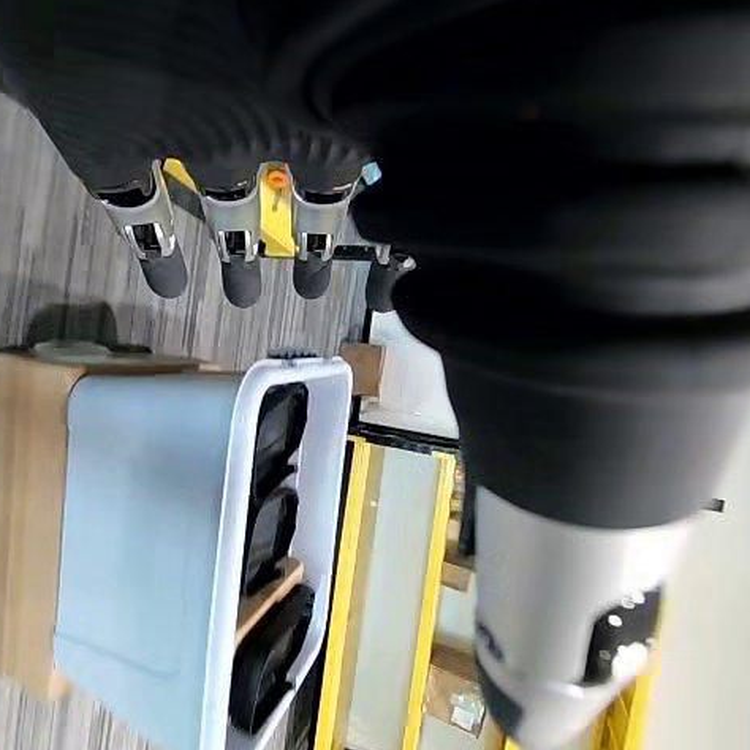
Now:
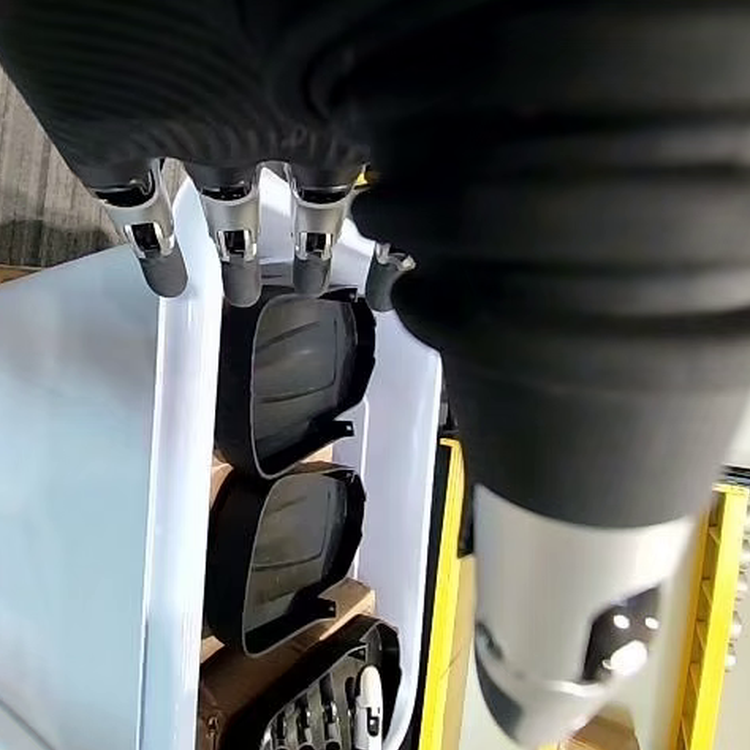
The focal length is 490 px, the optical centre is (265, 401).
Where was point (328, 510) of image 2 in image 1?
[277, 514]
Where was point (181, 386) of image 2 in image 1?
[239, 470]
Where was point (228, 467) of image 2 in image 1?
hidden
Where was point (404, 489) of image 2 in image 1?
[323, 491]
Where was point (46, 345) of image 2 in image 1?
[132, 428]
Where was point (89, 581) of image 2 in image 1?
[165, 562]
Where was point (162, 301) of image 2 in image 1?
[232, 433]
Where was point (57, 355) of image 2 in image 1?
[142, 435]
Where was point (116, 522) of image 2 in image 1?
[187, 530]
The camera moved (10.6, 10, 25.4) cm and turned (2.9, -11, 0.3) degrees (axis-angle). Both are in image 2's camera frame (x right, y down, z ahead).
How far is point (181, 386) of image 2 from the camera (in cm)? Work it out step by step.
In image 1: (239, 470)
Lens distortion: small
Without the rotation = (239, 470) rotated by (-2.9, 11, -0.3) degrees = (334, 496)
Parallax in x = 334 - 181 = 153 px
Pixels from centre = 334 - 265 = 69 px
Depth = (focal length * move right - pixels from centre * move ahead) / parallax = (490 * 10.6 - 69 * 25.4) / 153 = (5194 - 1752.6) / 153 = 3441.4 / 153 = 22.5 cm
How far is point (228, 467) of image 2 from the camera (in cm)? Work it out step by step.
In image 1: hidden, so can't triangulate
Estimated depth: about 34.8 cm
